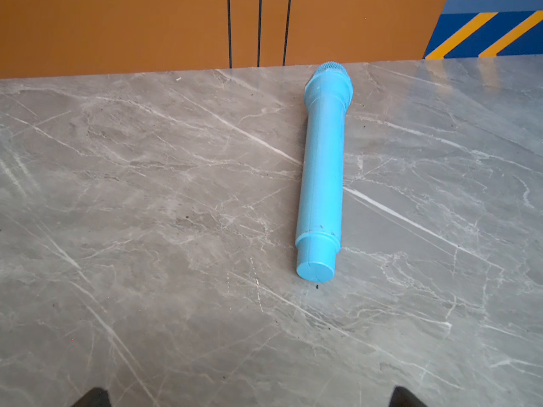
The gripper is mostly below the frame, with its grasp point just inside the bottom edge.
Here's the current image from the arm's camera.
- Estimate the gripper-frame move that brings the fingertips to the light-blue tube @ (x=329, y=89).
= 81 mm to the right, then 84 mm up, then 244 mm forward
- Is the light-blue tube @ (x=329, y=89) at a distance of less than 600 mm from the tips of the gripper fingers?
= yes
